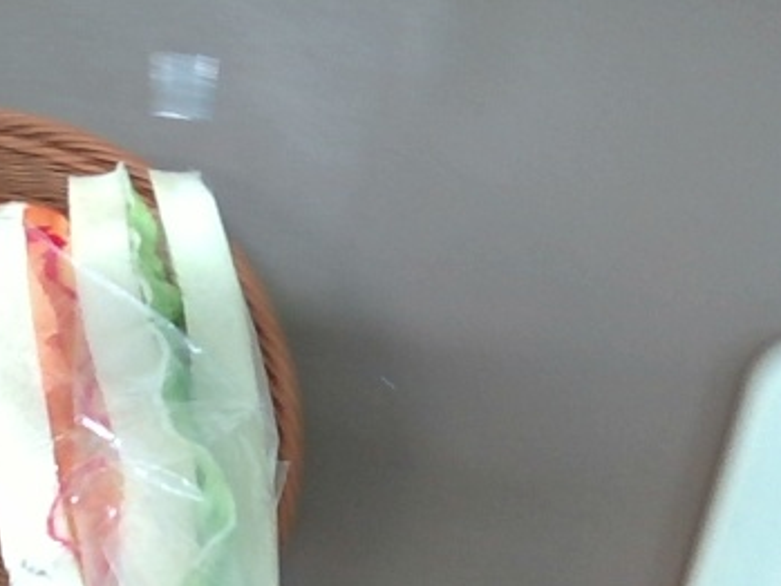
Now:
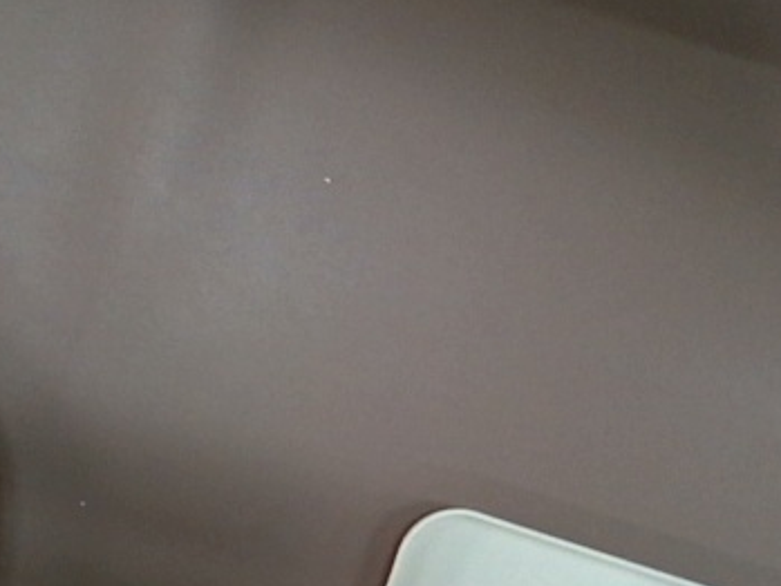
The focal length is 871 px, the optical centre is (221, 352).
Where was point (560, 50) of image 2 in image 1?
out of view
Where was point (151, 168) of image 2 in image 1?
out of view
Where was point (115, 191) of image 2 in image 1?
[384, 22]
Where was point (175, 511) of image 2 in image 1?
[489, 374]
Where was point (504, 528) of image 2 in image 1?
out of view
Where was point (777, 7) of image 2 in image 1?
out of view
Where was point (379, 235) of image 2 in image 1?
[701, 26]
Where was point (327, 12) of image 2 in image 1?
out of view
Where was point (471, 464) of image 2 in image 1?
out of view
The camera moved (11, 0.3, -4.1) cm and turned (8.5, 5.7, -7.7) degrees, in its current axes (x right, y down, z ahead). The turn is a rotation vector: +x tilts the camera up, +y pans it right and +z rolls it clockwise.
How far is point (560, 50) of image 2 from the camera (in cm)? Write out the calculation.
Match in image 1: out of view, so can't triangulate
Estimated depth ≈ 48.4 cm
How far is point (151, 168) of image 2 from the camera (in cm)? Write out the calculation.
Match in image 1: out of view, so can't triangulate
Estimated depth ≈ 47.7 cm
